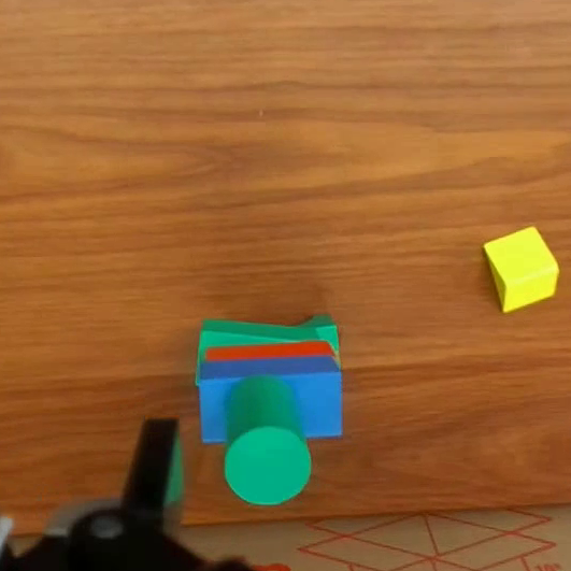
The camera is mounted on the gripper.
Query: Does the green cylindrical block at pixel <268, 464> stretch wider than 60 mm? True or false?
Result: false
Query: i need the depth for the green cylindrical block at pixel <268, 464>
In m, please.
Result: 0.277 m
